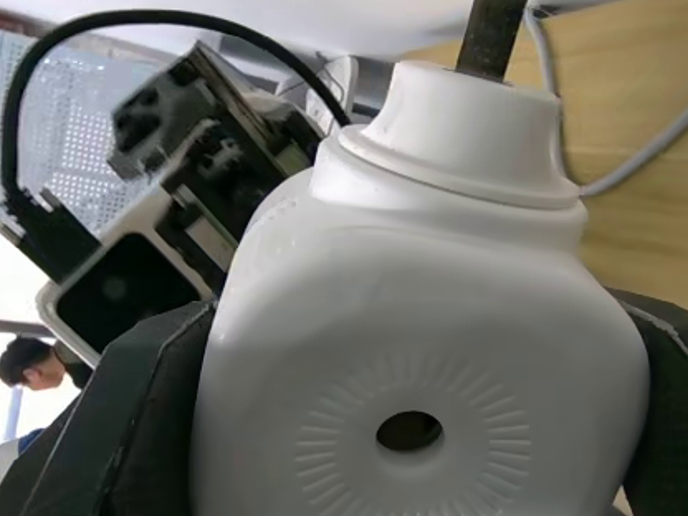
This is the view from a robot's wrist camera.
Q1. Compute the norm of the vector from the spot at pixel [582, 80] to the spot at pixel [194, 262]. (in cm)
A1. ~34 cm

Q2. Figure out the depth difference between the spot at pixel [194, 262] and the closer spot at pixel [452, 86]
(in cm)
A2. Around 13 cm deeper.

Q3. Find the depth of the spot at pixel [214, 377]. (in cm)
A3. Approximately 8 cm.

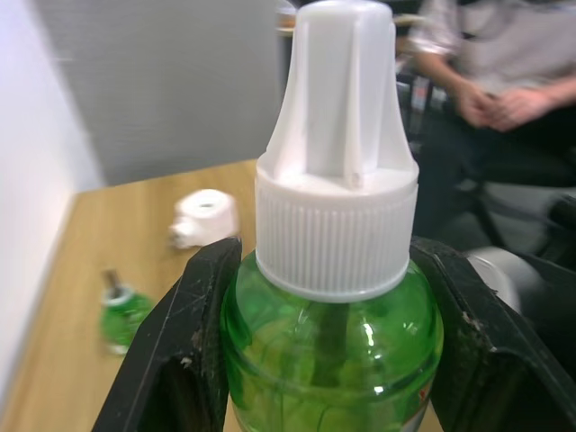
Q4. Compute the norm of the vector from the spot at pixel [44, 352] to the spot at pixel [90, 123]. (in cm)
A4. ~46 cm

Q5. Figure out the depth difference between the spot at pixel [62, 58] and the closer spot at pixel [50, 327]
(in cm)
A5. Around 24 cm deeper.

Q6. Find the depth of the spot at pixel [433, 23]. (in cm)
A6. Approximately 89 cm.

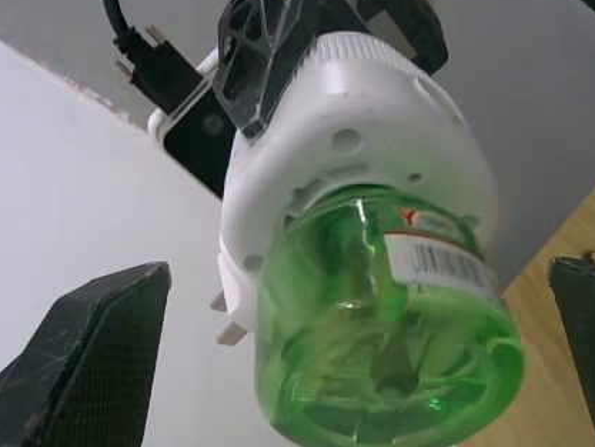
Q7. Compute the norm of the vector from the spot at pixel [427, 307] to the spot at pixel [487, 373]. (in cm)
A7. ~2 cm

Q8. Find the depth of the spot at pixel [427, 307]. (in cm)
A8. Approximately 9 cm.

